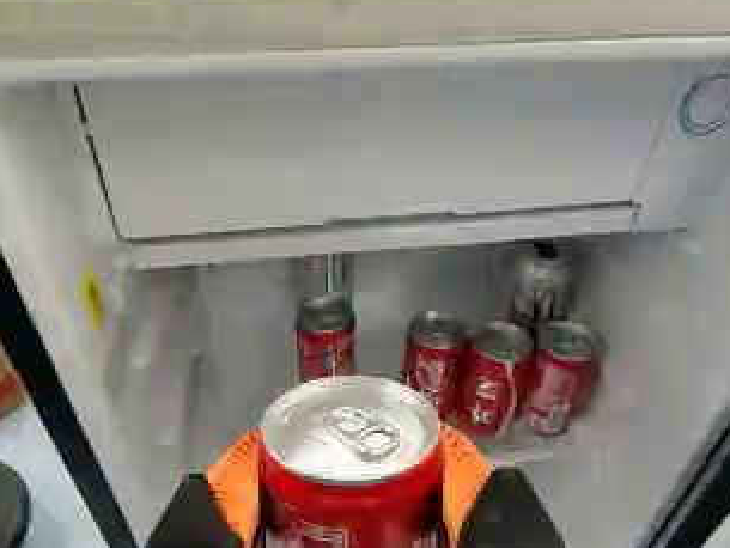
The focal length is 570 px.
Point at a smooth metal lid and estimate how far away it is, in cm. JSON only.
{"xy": [341, 431], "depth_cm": 17.9}
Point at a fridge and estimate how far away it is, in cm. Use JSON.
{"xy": [175, 120], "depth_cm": 27.0}
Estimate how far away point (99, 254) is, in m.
0.307
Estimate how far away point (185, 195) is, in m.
0.303
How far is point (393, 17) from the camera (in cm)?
20.4
